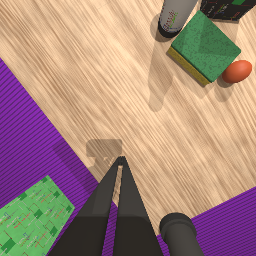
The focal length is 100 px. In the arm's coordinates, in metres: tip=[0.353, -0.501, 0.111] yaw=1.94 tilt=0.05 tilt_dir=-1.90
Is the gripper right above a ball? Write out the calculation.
Ball: at (237, 72)
Going straight down, the gripper lands at: (126, 138)
Offset right in the picture ≈ 0.202 m
Offset up in the picture ≈ 0.135 m
Picture right, in the arm's axes = (cos(yaw), sin(yaw)) = (cos(1.94), sin(1.94)) = (-0.361, 0.933)
Picture up, in the arm's axes = (-sin(yaw), cos(yaw)) = (-0.933, -0.361)
Move = offset right · picture right + offset up · picture up = 0.202 · (-0.361, 0.933) + 0.135 · (-0.933, -0.361) = (-0.199, 0.140) m
New position = tip + move = (0.353, -0.501) + (-0.199, 0.140) = (0.154, -0.361) m
Length of the move = √((-0.199)² + 0.140²) = 0.243 m
Lined up (within 0.02 m)? 0.243 ≥ 0.02, so no
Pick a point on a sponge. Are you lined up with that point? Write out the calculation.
Sponge: at (203, 49)
Going straight down, the gripper lands at: (126, 138)
Offset right in the picture ≈ 0.146 m
Offset up in the picture ≈ 0.180 m
Picture right, in the arm's axes = (cos(yaw), sin(yaw)) = (cos(1.94), sin(1.94)) = (-0.361, 0.933)
Picture up, in the arm's axes = (-sin(yaw), cos(yaw)) = (-0.933, -0.361)
Move = offset right · picture right + offset up · picture up = 0.146 · (-0.361, 0.933) + 0.180 · (-0.933, -0.361) = (-0.221, 0.071) m
New position = tip + move = (0.353, -0.501) + (-0.221, 0.071) = (0.132, -0.430) m
Length of the move = √((-0.221)² + 0.071²) = 0.232 m
Lined up (within 0.02 m)? 0.232 ≥ 0.02, so no
